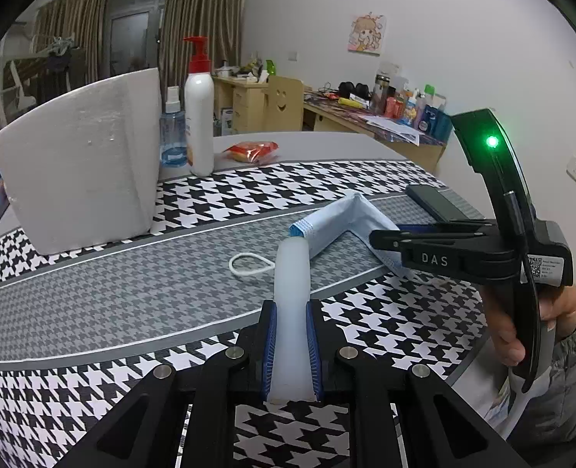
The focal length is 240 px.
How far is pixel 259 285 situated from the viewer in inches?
7.51

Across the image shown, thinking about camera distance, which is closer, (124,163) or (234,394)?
(234,394)

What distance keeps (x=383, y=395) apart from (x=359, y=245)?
0.203 metres

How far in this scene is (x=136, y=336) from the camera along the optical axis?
0.450ft

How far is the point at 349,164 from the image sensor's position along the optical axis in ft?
1.364

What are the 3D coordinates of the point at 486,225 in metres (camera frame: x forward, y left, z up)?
(0.139, -0.156, 0.009)

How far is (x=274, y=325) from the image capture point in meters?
0.100

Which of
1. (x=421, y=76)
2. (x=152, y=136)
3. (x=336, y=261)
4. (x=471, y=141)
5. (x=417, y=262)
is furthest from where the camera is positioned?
(x=421, y=76)

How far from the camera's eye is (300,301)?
124mm

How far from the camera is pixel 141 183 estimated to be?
0.637 feet

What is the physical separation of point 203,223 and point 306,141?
1.072 feet

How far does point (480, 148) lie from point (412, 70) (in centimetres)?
131.7

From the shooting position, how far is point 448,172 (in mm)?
958

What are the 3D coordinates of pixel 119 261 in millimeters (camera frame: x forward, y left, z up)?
(186, 162, -24)

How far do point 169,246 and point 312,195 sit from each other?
0.613 ft

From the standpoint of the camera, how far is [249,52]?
2.514 m

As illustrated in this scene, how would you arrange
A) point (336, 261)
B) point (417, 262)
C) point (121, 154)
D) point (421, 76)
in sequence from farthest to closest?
point (421, 76) → point (336, 261) → point (121, 154) → point (417, 262)

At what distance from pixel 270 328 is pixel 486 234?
0.140 meters

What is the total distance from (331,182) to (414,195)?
0.140 metres

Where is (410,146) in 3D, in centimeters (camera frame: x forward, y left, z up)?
(76.5, -45.6, 33.3)

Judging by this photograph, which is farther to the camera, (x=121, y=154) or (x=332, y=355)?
(x=121, y=154)

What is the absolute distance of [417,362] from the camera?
0.147 m

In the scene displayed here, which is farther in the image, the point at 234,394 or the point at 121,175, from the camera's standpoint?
the point at 121,175
